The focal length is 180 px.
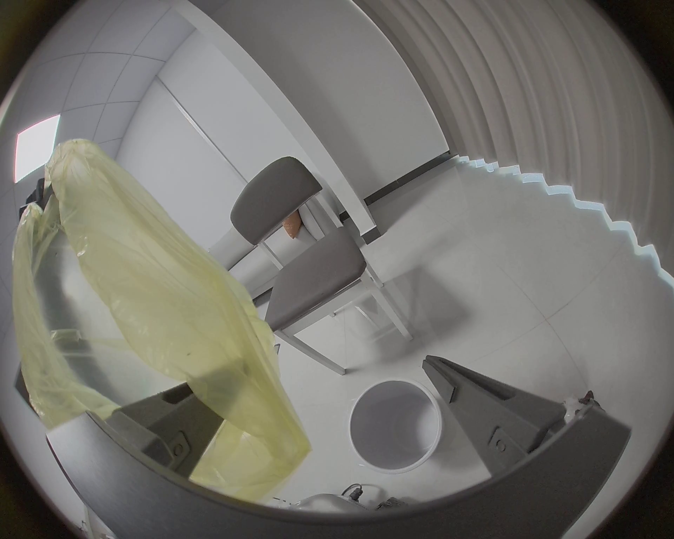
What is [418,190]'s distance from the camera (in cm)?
150.5

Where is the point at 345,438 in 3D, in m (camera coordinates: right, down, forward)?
(0.033, 0.630, 0.535)

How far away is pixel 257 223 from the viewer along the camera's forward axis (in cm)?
71.2

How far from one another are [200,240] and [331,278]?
8.228 feet

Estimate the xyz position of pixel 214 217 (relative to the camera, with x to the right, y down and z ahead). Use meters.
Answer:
(-1.532, -0.662, 1.976)

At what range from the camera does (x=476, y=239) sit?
0.786 meters

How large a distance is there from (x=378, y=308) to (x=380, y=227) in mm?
778

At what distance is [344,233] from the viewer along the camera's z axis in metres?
0.663

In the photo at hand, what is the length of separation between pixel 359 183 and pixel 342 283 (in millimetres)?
1628

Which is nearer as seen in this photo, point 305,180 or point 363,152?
point 305,180

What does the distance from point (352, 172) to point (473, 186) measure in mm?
1119

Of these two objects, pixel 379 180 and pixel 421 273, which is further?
pixel 379 180

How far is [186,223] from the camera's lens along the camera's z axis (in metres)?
1.988

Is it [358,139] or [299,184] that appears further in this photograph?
[358,139]

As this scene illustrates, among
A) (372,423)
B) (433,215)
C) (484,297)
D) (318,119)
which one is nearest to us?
(372,423)

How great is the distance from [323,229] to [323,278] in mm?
801

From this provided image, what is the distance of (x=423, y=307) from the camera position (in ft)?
2.449

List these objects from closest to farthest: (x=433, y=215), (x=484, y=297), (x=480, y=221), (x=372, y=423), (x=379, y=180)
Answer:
(x=372, y=423)
(x=484, y=297)
(x=480, y=221)
(x=433, y=215)
(x=379, y=180)

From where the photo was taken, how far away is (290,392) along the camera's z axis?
2.747 ft

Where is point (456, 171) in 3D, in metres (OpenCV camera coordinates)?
(1.087, -0.901, 1.346)

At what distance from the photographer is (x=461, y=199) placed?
3.471ft

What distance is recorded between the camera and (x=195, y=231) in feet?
6.740

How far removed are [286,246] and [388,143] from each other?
54.55 inches
